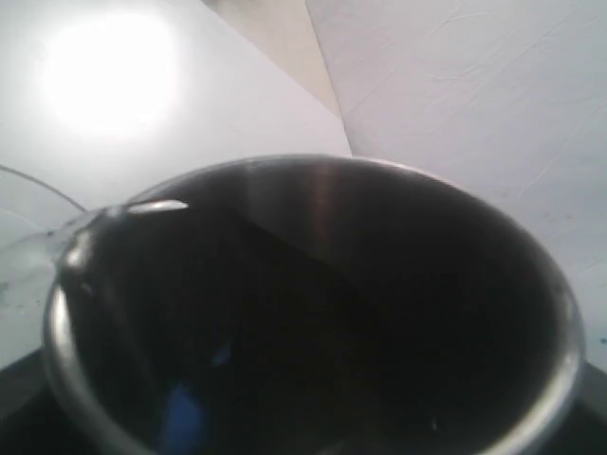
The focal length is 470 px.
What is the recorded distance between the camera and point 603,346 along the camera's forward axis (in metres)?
0.51

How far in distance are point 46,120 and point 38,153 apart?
0.05 meters

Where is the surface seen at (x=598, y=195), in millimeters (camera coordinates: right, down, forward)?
(387, -13, 617)

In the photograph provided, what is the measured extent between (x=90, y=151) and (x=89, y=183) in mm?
44

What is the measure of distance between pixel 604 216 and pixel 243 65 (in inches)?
26.56

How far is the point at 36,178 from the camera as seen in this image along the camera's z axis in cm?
36.1

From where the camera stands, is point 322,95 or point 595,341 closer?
point 595,341

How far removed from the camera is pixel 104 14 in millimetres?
636

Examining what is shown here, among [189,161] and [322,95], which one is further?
[322,95]

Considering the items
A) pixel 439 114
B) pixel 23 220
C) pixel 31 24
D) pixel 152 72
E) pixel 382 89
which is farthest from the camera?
pixel 382 89

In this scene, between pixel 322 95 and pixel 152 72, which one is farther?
pixel 322 95

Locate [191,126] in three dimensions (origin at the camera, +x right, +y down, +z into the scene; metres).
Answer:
(-0.144, -0.102, 0.604)

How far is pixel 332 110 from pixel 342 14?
0.61 metres

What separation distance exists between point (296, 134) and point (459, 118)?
32.1cm

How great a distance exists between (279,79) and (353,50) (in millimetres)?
489

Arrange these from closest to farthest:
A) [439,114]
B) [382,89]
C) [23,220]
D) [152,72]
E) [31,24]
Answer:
1. [23,220]
2. [31,24]
3. [152,72]
4. [439,114]
5. [382,89]

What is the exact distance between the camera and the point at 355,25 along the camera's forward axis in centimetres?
156.9

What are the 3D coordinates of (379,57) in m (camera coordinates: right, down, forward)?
(0.217, -0.418, 1.319)

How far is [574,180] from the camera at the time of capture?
658 mm

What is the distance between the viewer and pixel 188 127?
59.6 cm

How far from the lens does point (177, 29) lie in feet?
2.63

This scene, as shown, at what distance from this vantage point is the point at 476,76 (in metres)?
0.95

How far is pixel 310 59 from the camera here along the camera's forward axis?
1.52 metres
